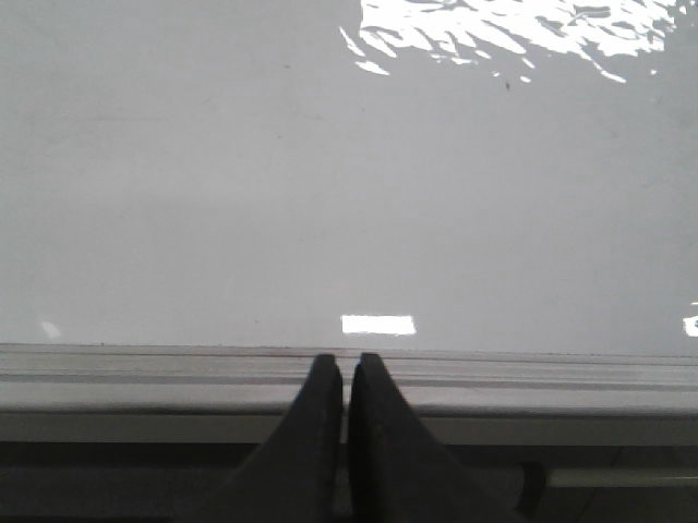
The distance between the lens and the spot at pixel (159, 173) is 7.4 in.
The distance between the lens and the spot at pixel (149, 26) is 7.5 in.
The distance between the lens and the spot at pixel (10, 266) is 7.1 in.
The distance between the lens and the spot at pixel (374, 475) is 2.9 in.
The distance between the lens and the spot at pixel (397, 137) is 7.7 in.
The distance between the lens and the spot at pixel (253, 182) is 7.5 in.
